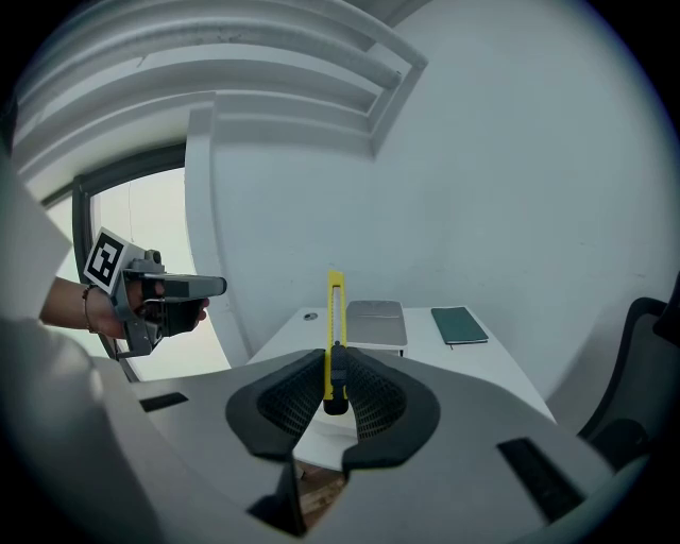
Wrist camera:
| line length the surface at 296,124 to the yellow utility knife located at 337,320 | 39 in |
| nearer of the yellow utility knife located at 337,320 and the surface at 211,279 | the yellow utility knife located at 337,320 |
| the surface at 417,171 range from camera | 28 in |
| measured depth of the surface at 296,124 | 26 in |
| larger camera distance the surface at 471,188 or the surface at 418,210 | the surface at 418,210 |
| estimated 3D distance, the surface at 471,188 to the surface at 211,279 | 34 in |
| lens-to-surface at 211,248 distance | 21 in |
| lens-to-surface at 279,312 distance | 30 in |
